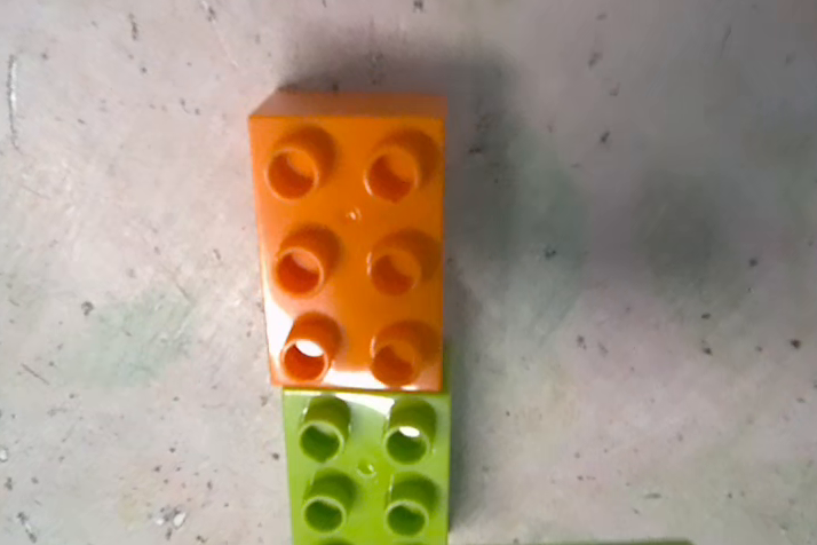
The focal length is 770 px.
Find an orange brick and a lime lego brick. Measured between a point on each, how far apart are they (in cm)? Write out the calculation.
Orange brick: pixel (346, 155), depth ≈ 12.7 cm
Lime lego brick: pixel (369, 441), depth ≈ 14.5 cm
Gap across the image ≈ 4.8 cm
Depth gap = 14.5 - 12.7 = 1.8 cm
Straight-line distance = sqrt(gap across the image^2 + depth gap^2) = sqrt(4.8^2 + 1.8^2) = 5.1 cm
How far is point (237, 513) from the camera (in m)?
0.180
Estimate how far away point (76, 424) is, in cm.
17.3
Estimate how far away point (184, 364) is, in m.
0.166
